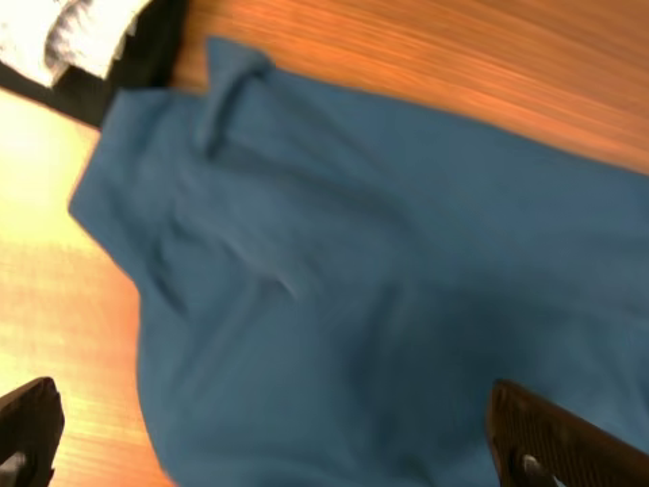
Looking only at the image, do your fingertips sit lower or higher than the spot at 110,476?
higher

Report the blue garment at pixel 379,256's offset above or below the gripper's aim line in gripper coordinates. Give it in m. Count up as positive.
-0.104

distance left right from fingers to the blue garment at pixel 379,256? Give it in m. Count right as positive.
0.089

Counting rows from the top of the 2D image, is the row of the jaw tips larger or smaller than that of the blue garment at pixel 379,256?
larger

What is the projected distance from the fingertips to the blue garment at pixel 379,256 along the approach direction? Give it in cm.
26.7

